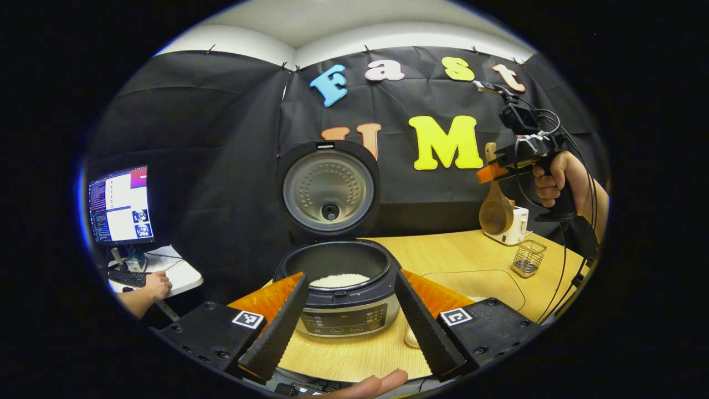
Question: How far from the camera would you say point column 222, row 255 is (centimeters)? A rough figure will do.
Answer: 64cm

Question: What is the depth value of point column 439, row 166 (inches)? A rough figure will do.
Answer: 27in

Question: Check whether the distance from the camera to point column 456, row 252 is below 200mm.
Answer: no

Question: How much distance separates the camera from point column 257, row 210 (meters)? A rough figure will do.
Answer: 0.81m

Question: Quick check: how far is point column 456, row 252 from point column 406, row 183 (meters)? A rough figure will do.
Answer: 0.40m

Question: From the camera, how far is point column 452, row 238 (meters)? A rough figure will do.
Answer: 0.66m

